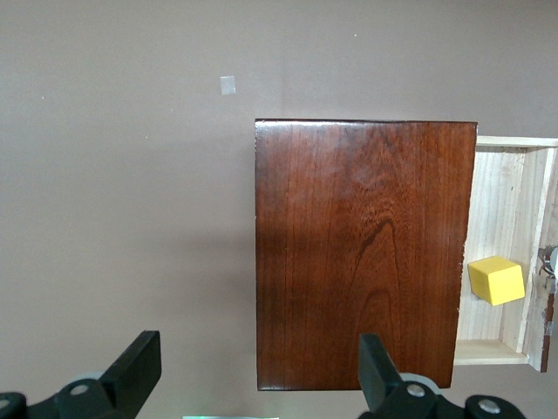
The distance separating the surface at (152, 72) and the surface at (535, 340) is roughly 72.2 cm.
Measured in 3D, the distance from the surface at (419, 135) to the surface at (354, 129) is 7.6 cm.
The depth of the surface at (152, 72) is 56.8 cm.
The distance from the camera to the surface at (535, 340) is 47.5 cm.
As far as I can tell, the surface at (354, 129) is 38.5 cm from the camera.
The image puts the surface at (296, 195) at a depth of 39.6 cm.
